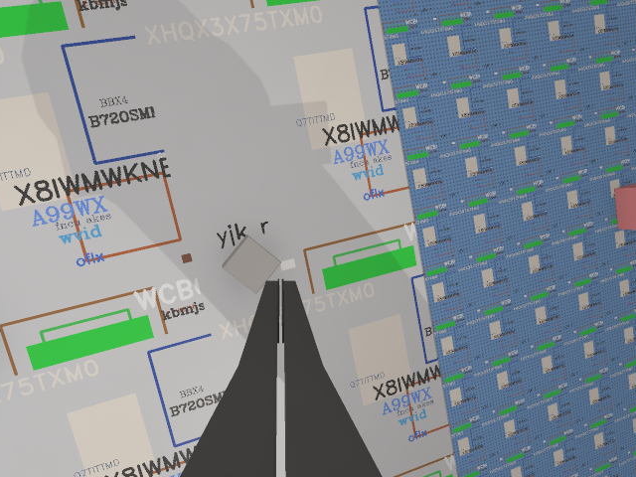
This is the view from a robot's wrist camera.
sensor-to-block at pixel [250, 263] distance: 193 millimetres.
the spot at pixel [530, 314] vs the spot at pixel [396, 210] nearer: The spot at pixel [396, 210].
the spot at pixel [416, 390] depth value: 246 millimetres.
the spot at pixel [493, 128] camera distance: 1205 millimetres.
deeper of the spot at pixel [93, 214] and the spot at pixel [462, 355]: The spot at pixel [462, 355].
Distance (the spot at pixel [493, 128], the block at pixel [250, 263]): 1238 millimetres.
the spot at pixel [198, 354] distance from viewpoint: 201 millimetres.
